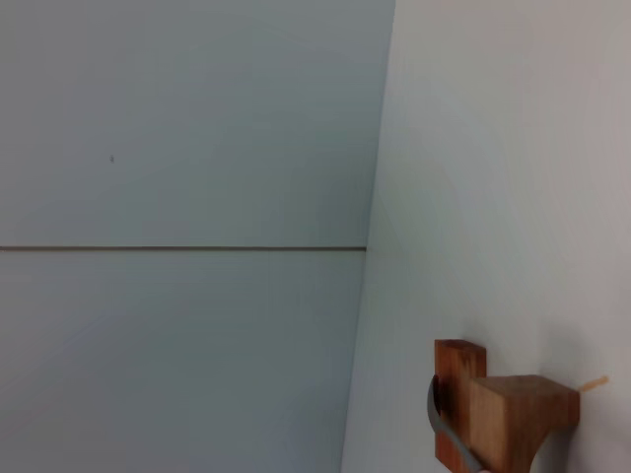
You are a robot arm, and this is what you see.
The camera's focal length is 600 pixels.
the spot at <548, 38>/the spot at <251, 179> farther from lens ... The spot at <251, 179>
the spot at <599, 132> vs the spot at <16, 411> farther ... The spot at <16, 411>
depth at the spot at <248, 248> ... 507 mm
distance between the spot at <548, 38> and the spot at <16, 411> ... 489 mm
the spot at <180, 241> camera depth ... 493 mm
